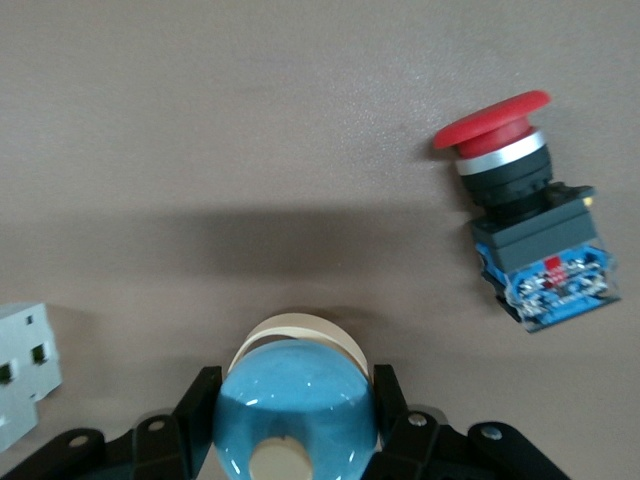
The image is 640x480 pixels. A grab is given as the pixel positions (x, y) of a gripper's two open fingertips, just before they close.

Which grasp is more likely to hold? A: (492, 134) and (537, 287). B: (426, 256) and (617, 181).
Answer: B

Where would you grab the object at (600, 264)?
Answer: [[439, 244], [597, 179]]

